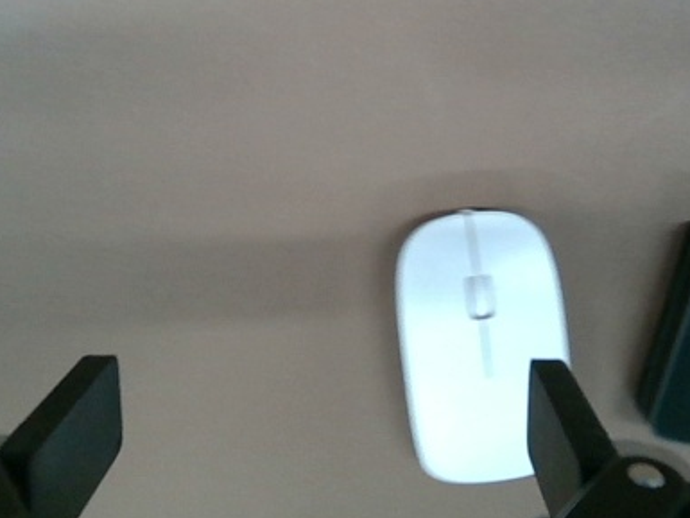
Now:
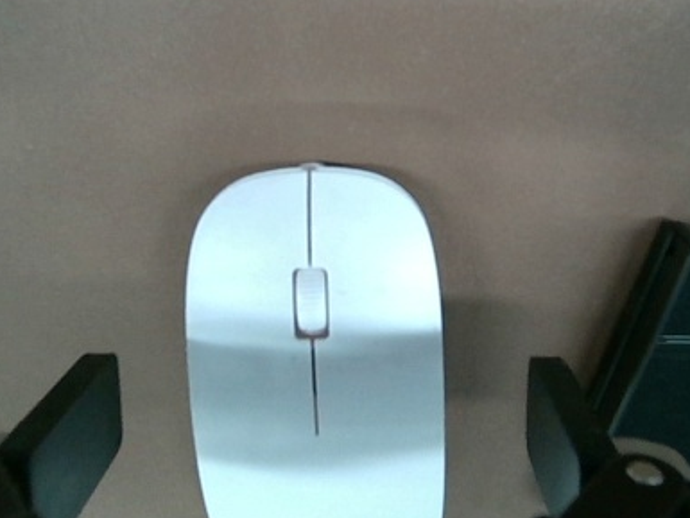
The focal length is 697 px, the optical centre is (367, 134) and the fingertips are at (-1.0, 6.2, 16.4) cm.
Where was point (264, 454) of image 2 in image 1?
[457, 395]
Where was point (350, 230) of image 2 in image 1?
[499, 250]
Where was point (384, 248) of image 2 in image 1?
[521, 260]
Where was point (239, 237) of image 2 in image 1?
[427, 260]
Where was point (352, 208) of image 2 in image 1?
[499, 237]
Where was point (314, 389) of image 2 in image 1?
[486, 351]
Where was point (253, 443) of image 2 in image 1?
[450, 389]
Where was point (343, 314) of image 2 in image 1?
[499, 303]
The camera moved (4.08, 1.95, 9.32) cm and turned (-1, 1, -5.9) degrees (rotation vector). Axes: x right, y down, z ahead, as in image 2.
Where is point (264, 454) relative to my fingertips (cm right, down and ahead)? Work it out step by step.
Same point in image 1: (457, 395)
Lens distortion: small
With the camera's turn undone = (457, 395) rotated by (1, -1, 5.9) degrees = (418, 388)
Disparity in x = 418 − 264 = 154 px
Pixels from centre = 418 − 367 = 51 px
Depth = (focal length × move right − pixels from centre × move ahead) / disparity = (697 × 4.08 − 51 × 9.32) / 154 = (2843.76 − 475.32) / 154 = 2368.44 / 154 = 15.4 cm
Right of the camera = (x − centre x) × depth / focal length = (264 − 367) × 15.4 / 697 = -2.3 cm
Down from the camera = (y − centre y) × depth / focal length = (454 − 134) × 15.4 / 697 = 7.1 cm
Offset = (right, down, depth) − fingertips = (-2.3, 7.1, 15.4) − (-1.0, 6.2, 16.4) = (-1.3, 0.9, -1.0) cm
Is that point where the fingertips would close? yes
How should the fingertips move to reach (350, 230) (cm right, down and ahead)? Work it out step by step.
Same point in image 1: (499, 250)
Lens distortion: small
With the camera's turn undone = (499, 250) rotated by (1, -1, 5.9) degrees = (474, 249)
Disparity in x = 474 − 350 = 124 px
Pixels from centre = 474 − 367 = 107 px
Depth = (focal length × move right − pixels from centre × move ahead) / disparity = (697 × 4.08 − 107 × 9.32) / 124 = (2843.76 − 997.24) / 124 = 1846.52 / 124 = 14.9 cm
Right of the camera = (x − centre x) × depth / focal length = (350 − 367) × 14.9 / 697 = -0.4 cm
Down from the camera = (y − centre y) × depth / focal length = (230 − 134) × 14.9 / 697 = 2.1 cm
Offset = (right, down, depth) − fingertips = (-0.4, 2.1, 14.9) − (-1.0, 6.2, 16.4) = (0.6, -4.1, -1.5) cm
Is that point where the fingertips would close? no
